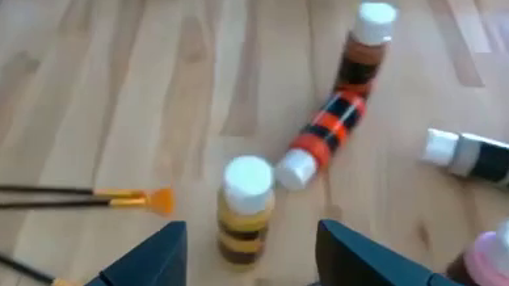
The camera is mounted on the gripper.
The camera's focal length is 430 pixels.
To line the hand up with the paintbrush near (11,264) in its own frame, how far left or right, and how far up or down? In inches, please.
6.3 in left and 4.5 in down

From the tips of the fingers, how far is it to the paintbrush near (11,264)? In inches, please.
10.1 in

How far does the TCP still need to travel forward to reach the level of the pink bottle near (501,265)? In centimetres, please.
9.2 cm

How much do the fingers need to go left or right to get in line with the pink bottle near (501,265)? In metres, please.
0.135 m right

